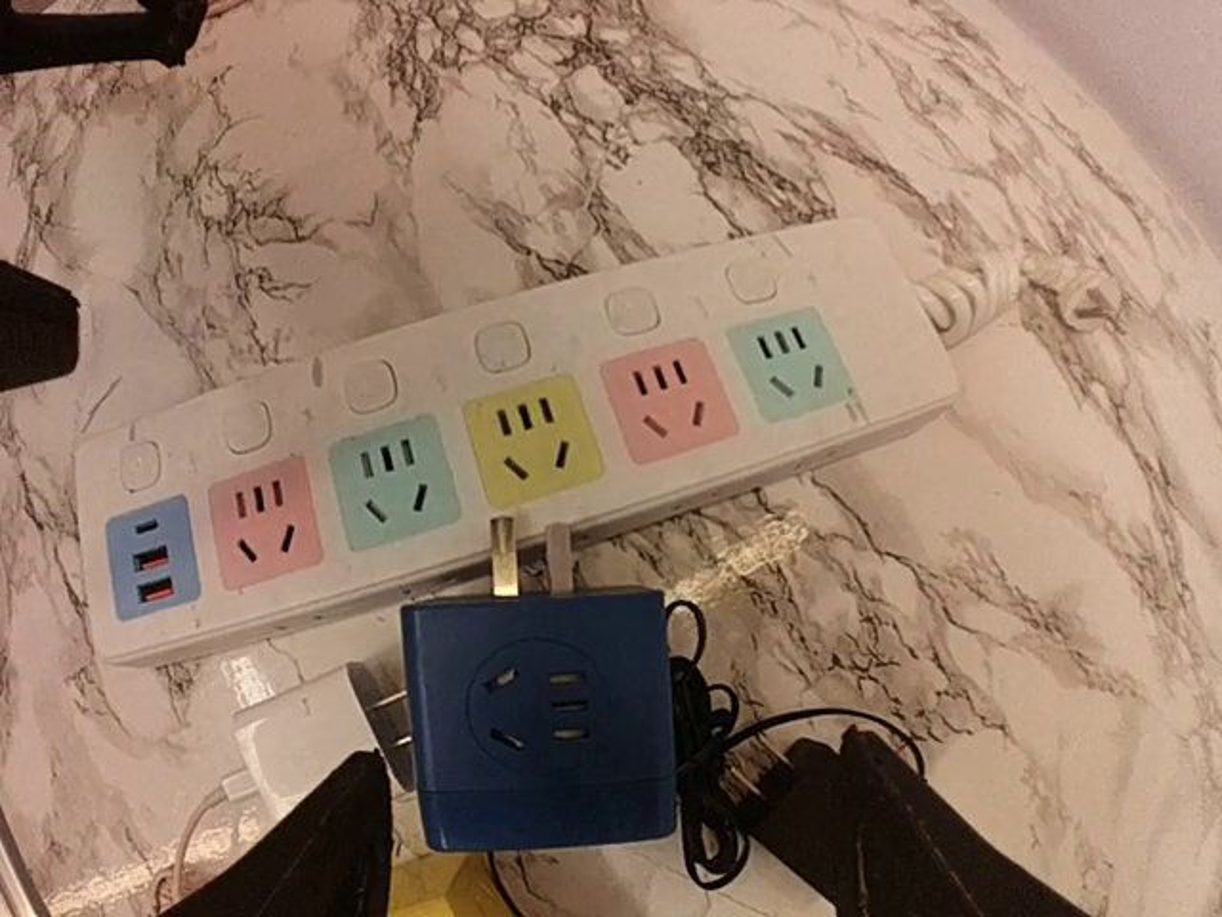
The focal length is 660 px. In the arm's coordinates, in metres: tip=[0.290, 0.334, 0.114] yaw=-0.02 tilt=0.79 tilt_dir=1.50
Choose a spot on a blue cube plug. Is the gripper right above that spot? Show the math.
Blue cube plug: at (541, 692)
Spot straight below the gripper: (591, 757)
Error right in the picture ≈ -0.011 m
Error up in the picture ≈ 0.015 m
Picture right, in the arm's axes = (cos(yaw), sin(yaw)) = (cos(-0.02), sin(-0.02)) = (1.000, -0.020)
Picture up, in the arm's axes = (-sin(yaw), cos(yaw)) = (0.020, 1.000)
Move = error right * picture right + error up * picture up = -0.011 * (1.000, -0.020) + 0.015 * (0.020, 1.000) = (-0.011, 0.015) m
Target = tip + move = (0.290, 0.334) + (-0.011, 0.015) = (0.279, 0.349) m
Distance to move = sqrt((-0.011)^2 + 0.015^2) = 0.019 m
Lined up (within 0.02 m)? 0.019 < 0.02, so yes
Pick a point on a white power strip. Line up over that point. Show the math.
White power strip: at (325, 488)
Spot straight below the gripper: (591, 757)
Error right in the picture ≈ -0.075 m
Error up in the picture ≈ 0.070 m
Picture right, in the arm's axes = (cos(yaw), sin(yaw)) = (cos(-0.02), sin(-0.02)) = (1.000, -0.020)
Picture up, in the arm's axes = (-sin(yaw), cos(yaw)) = (0.020, 1.000)
Move = error right * picture right + error up * picture up = -0.075 * (1.000, -0.020) + 0.070 * (0.020, 1.000) = (-0.074, 0.072) m
Target = tip + move = (0.290, 0.334) + (-0.074, 0.072) = (0.216, 0.406) m
Distance to move = sqrt((-0.074)^2 + 0.072^2) = 0.103 m
Lined up before moving (within 0.02 m)? 0.103 >= 0.02, so no
